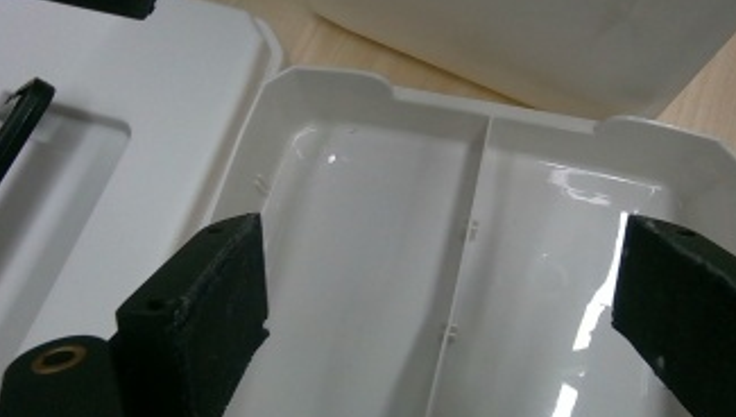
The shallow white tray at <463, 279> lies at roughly 7.1 inches from the camera.
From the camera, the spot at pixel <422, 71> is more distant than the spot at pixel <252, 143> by 1.1 inches.
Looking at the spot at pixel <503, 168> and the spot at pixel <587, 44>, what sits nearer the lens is the spot at pixel <587, 44>.
